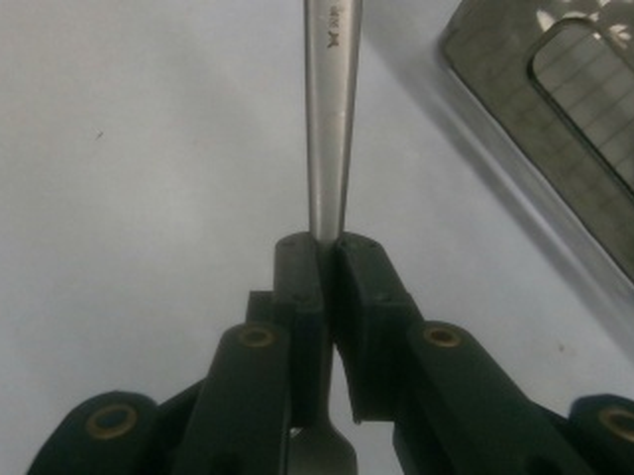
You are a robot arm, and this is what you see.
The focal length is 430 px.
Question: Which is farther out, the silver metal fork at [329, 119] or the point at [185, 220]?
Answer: the point at [185, 220]

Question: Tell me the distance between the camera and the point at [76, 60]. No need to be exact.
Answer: roughly 7 inches

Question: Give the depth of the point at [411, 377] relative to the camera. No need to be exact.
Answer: roughly 3 inches

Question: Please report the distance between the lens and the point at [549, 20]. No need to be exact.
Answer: roughly 5 inches

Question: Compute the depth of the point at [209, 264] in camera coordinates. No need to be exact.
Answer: roughly 7 inches

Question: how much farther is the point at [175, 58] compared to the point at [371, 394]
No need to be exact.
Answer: roughly 4 inches

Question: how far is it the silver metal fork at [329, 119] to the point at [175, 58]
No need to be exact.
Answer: roughly 5 inches

